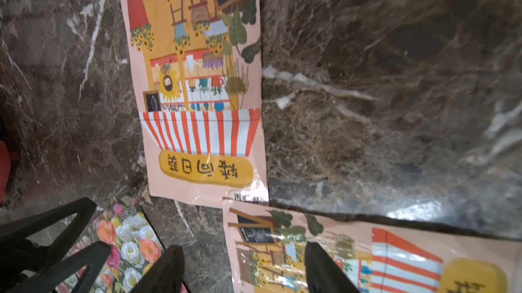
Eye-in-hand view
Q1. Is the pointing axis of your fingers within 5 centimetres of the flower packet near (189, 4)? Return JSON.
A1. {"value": false}

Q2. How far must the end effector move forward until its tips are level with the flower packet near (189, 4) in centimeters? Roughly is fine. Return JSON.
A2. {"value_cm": 9}

